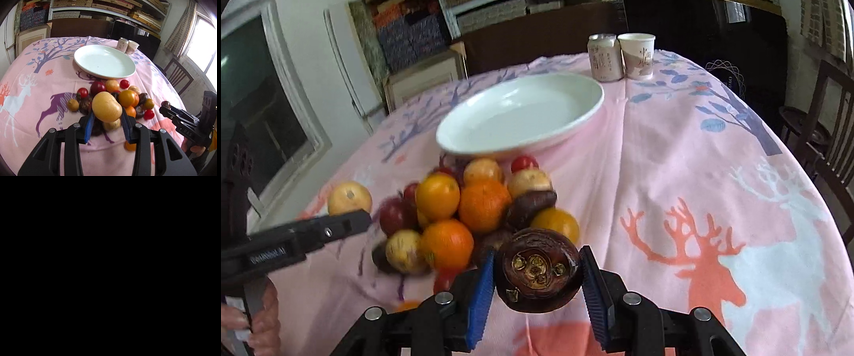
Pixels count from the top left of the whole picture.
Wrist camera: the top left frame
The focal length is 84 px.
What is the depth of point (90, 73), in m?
0.248
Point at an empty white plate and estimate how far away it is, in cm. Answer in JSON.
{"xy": [105, 63], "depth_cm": 34.2}
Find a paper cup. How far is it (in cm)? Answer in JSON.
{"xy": [132, 46], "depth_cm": 44.9}
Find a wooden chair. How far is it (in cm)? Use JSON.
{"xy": [177, 76], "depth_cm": 68.5}
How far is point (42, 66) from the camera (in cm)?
24.3
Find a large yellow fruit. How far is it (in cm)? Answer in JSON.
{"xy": [106, 106], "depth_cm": 9.6}
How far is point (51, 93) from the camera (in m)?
0.194
